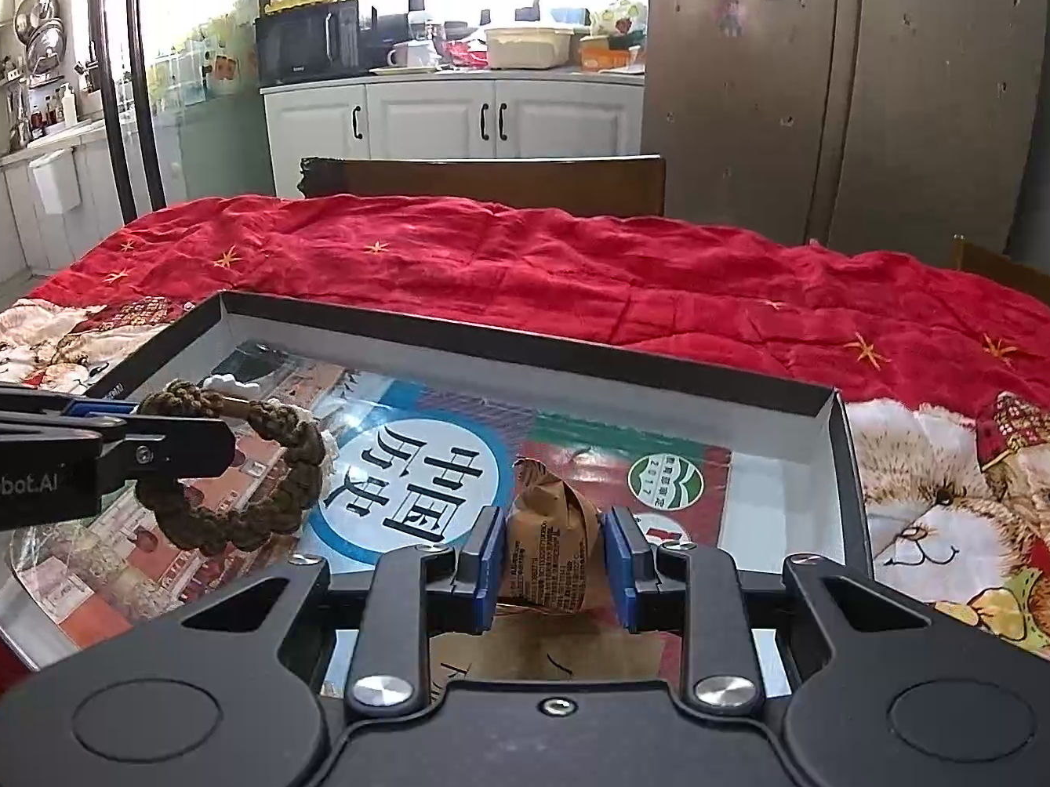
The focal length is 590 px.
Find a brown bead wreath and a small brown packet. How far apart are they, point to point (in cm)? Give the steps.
Brown bead wreath: pixel (187, 524), depth ≈ 15.7 cm
Small brown packet: pixel (553, 563), depth ≈ 13.1 cm
Offset in the image plane ≈ 11.8 cm
Depth offset = 15.7 - 13.1 = 2.6 cm
Straight-line distance = sqrt(offset in the image plane^2 + depth offset^2) = sqrt(11.8^2 + 2.6^2) = 12.1 cm
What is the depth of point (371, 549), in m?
0.192
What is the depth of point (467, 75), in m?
1.523
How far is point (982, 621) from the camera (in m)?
0.158
